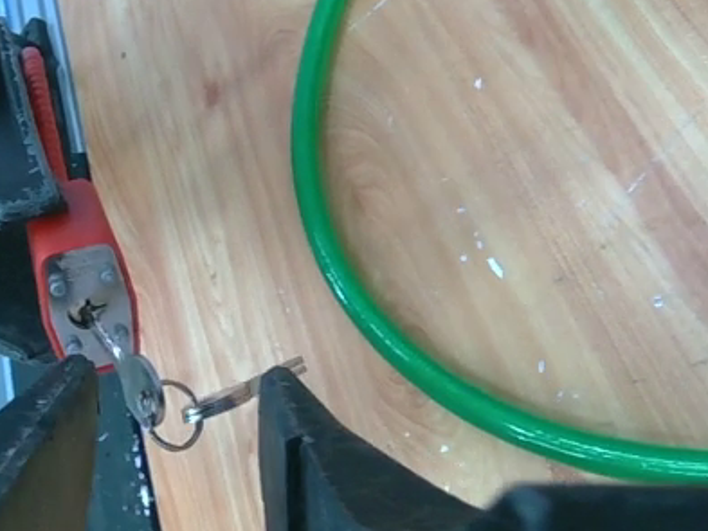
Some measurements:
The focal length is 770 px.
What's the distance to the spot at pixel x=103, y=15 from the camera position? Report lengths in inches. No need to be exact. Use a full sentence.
In camera coordinates, the spot at pixel x=103, y=15 has a depth of 20 inches.
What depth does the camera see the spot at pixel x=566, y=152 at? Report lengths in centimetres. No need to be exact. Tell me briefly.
The depth of the spot at pixel x=566, y=152 is 27 centimetres.
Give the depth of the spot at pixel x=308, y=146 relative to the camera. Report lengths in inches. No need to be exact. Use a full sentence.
The distance from the camera to the spot at pixel x=308, y=146 is 13 inches.
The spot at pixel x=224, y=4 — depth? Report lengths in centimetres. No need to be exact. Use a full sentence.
In this image, the depth of the spot at pixel x=224, y=4 is roughly 41 centimetres.
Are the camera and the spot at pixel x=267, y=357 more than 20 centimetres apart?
Yes.
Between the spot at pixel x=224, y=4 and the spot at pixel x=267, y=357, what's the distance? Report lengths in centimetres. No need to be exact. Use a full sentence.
The Euclidean distance from the spot at pixel x=224, y=4 to the spot at pixel x=267, y=357 measures 20 centimetres.
